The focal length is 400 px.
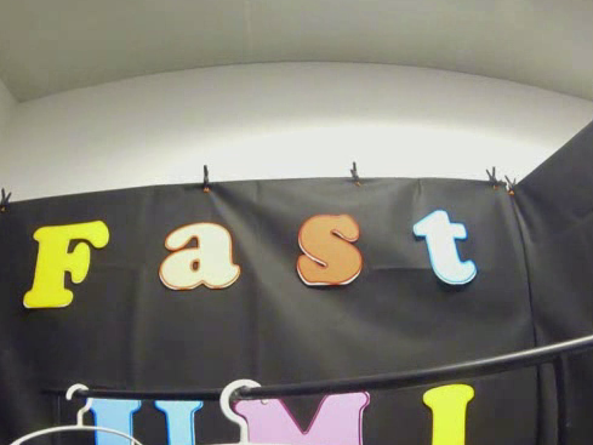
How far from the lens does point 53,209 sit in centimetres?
114.1

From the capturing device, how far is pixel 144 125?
2007 mm

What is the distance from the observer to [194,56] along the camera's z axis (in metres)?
2.259

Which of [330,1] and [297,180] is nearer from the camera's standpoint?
[297,180]

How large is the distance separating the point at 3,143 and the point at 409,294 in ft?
8.040

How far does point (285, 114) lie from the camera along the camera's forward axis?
212.2 centimetres

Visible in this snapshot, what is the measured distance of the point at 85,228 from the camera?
1.103 meters

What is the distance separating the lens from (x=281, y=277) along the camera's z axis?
108.1 centimetres

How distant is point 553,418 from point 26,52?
3.185 m

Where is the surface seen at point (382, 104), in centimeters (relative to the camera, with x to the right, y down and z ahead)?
(54.2, -83.4, 227.1)

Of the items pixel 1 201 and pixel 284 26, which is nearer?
pixel 1 201

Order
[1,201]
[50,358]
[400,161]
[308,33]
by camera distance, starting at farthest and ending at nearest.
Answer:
[308,33]
[400,161]
[1,201]
[50,358]

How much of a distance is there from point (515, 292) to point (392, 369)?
530 millimetres

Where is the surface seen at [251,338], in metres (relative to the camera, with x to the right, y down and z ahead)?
(-0.114, 0.344, 0.966)

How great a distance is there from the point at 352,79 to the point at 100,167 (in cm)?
168.1

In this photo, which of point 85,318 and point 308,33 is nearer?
point 85,318

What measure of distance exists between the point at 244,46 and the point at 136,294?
78.60 inches

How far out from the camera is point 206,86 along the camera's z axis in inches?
88.94

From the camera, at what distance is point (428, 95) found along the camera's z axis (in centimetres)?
241.5

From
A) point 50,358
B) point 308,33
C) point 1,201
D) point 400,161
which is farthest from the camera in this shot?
point 308,33

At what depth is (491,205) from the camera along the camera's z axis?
132.9 cm

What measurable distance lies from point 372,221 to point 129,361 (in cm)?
86.9

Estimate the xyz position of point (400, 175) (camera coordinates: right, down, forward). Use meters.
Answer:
(0.392, -0.209, 1.418)
